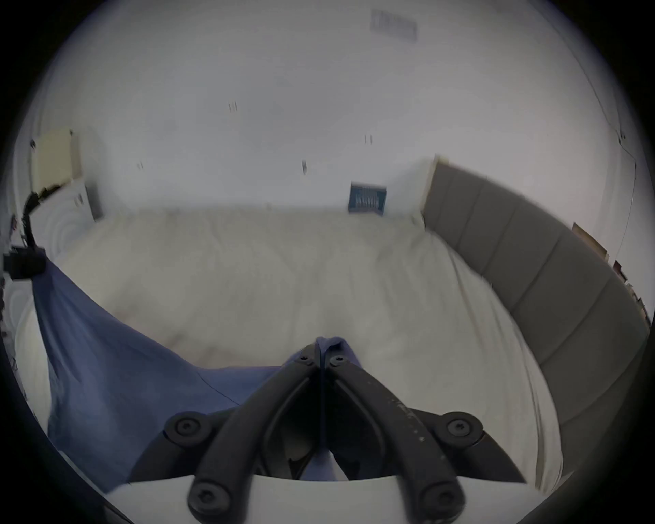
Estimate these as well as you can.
the spot at 201,335 or the spot at 380,130 in front:
spot at 201,335
lens-to-spot at 493,332 distance (centimeters):
31
range delta the spot at 452,392 minus the spot at 270,408 (centimeters):
18
